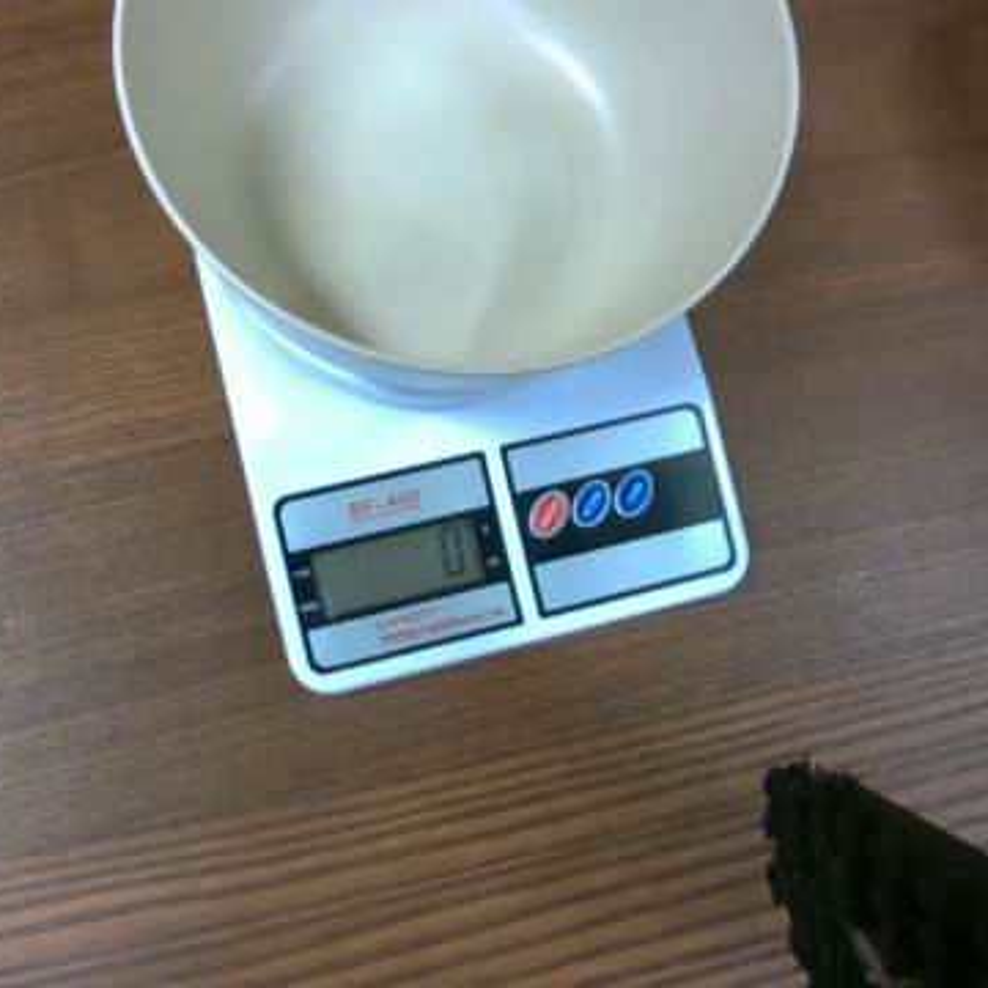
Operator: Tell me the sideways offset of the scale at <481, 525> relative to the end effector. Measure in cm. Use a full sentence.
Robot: The lateral move that lines the hand up with the scale at <481, 525> is 3.3 cm right.
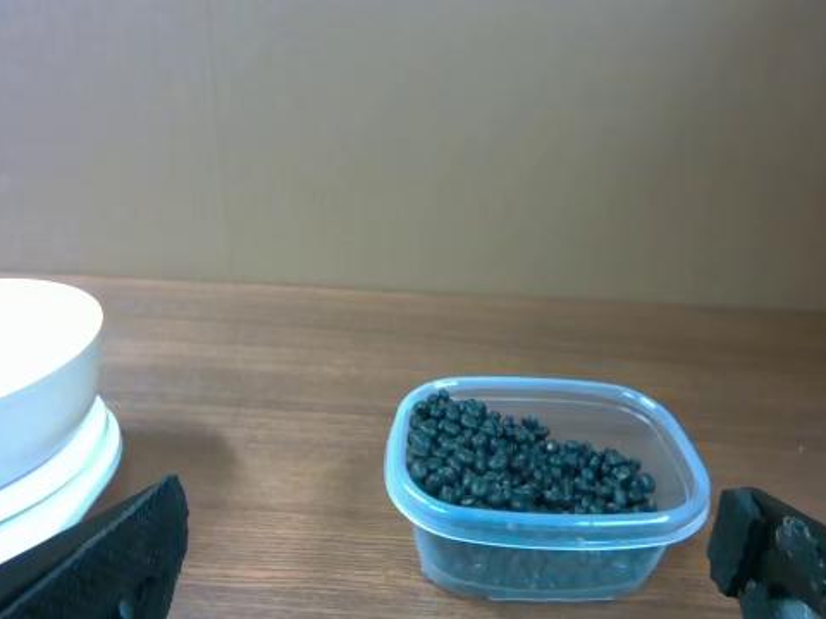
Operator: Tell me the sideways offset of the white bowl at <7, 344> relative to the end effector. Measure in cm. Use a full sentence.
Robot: The lateral move that lines the hand up with the white bowl at <7, 344> is 29.4 cm left.
